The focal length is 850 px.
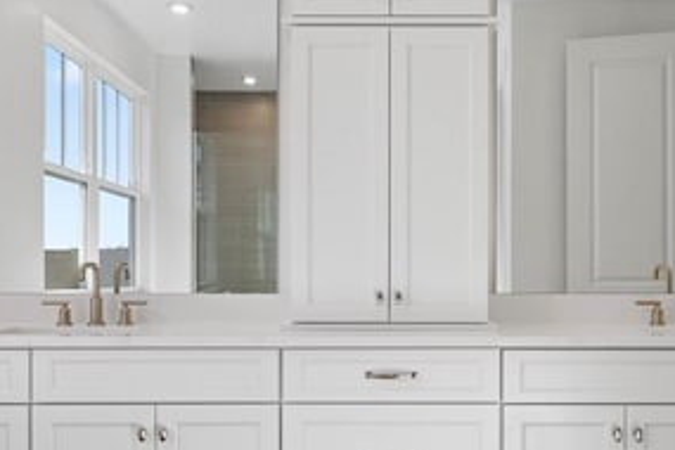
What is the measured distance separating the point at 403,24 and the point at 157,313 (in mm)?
1211

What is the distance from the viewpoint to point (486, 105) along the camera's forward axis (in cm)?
243

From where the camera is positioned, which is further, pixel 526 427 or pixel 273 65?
pixel 273 65

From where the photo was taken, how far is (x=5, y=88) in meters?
2.85

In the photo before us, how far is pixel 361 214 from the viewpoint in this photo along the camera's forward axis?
2.45 metres

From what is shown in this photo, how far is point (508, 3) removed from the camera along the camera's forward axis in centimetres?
279

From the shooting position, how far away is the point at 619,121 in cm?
269

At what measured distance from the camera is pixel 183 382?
87.1 inches

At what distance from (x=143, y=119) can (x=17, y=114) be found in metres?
0.40

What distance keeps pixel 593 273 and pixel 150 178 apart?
58.1 inches

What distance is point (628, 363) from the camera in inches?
84.2

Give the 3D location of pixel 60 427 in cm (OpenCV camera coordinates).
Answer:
(-71, 53, 222)

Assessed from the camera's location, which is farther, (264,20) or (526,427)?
(264,20)

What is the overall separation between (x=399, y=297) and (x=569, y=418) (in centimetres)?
59

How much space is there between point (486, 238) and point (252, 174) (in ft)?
2.77

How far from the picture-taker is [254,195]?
2821 mm

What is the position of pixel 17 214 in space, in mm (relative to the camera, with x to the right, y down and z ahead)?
(-1032, -30, 2833)

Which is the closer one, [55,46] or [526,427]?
[526,427]

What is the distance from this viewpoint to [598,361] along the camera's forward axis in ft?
7.03

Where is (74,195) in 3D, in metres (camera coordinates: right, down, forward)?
(-0.85, -0.09, 2.83)

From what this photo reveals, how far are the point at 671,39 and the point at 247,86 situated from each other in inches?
54.8
